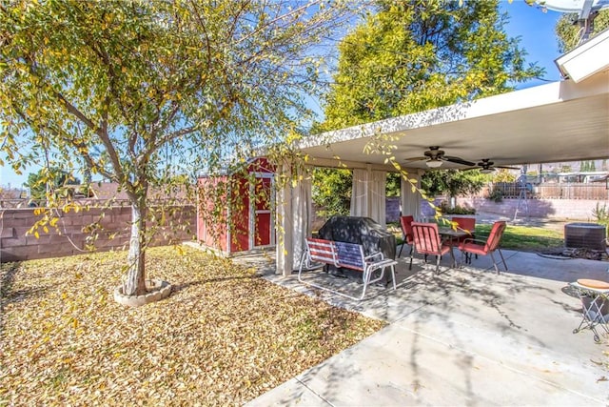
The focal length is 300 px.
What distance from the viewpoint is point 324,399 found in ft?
7.59

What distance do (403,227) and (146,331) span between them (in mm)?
5782

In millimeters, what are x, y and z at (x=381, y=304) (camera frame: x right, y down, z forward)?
(1078, 1419, 4195)

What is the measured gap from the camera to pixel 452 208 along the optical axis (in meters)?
16.6

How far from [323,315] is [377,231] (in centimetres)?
196

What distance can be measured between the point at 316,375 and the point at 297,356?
1.14ft

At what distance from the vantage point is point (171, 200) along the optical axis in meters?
2.15

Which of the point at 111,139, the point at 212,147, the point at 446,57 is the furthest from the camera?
the point at 446,57

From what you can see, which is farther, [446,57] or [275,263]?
[446,57]

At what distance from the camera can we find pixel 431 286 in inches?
198

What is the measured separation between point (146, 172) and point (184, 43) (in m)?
1.32

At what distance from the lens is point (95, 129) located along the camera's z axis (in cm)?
298

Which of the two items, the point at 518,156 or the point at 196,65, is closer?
the point at 196,65

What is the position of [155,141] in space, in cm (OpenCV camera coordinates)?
(-180, -75, 361)

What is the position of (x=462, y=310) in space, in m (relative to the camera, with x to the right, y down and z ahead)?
(2.12, 1.43, 4.00)

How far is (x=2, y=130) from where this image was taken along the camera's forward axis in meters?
2.21

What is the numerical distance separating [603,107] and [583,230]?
682 centimetres

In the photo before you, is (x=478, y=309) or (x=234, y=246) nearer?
(x=478, y=309)

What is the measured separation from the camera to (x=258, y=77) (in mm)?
3320

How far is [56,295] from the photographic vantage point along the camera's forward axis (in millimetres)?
4477

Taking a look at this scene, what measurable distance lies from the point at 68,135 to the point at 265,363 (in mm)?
2567

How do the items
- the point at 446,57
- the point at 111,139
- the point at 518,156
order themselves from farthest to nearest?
the point at 446,57 > the point at 518,156 > the point at 111,139

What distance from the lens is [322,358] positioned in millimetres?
2877
